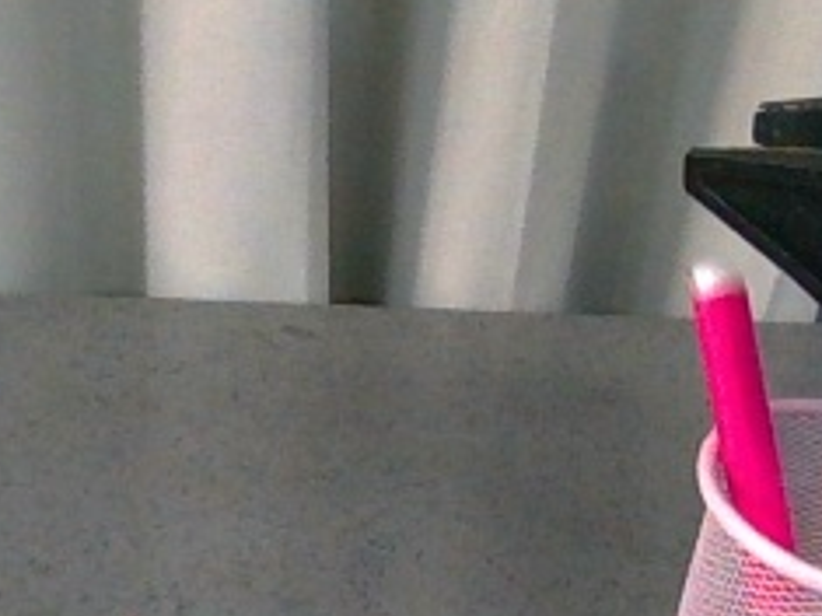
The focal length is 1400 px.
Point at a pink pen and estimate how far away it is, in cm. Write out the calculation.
Location: (718, 292)
Opposite edges: (712, 266), (764, 534)
Span in pixels = sqrt((764 - 712)^2 + (534 - 266)^2) = 273 px
Physical span: about 7.5 cm
Depth = focal length * physical span / span in pixels = 1400 * 7.5 / 273 = 38.5 cm
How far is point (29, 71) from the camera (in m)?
0.628
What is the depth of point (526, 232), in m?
0.654
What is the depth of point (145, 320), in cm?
65.4
